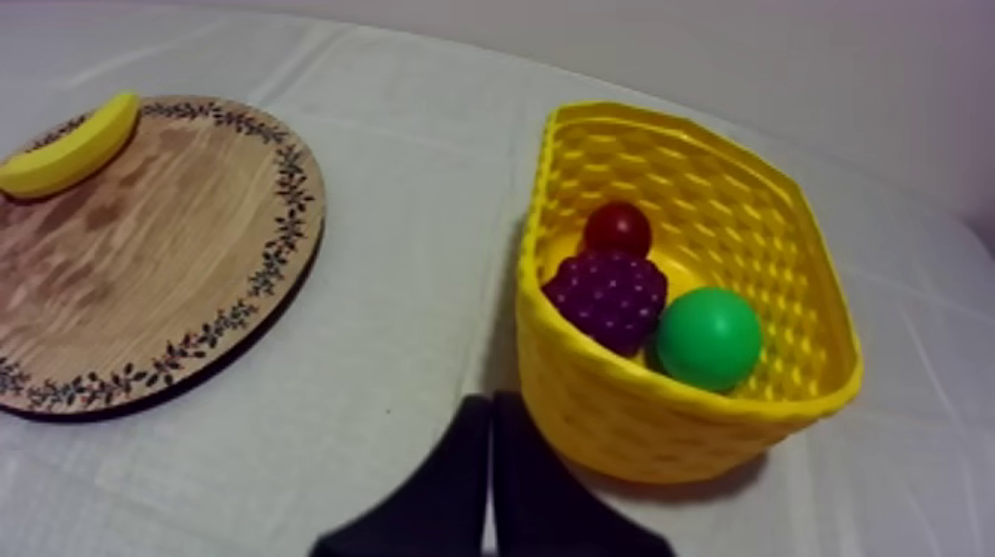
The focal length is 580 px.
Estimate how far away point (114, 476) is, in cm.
22.5
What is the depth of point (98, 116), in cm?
34.9
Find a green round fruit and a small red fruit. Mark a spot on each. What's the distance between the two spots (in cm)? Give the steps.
Green round fruit: pixel (709, 337), depth ≈ 31.3 cm
Small red fruit: pixel (618, 225), depth ≈ 37.5 cm
Gap across the image ≈ 8.0 cm
Depth gap = 37.5 - 31.3 = 6.2 cm
Straight-line distance = √(gap across the image² + depth gap²) = √(8.0² + 6.2²) = 10.1 cm
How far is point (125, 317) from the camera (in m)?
0.282
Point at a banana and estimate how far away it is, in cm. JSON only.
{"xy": [71, 147], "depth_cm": 32.4}
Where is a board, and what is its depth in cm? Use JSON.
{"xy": [148, 267], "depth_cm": 31.1}
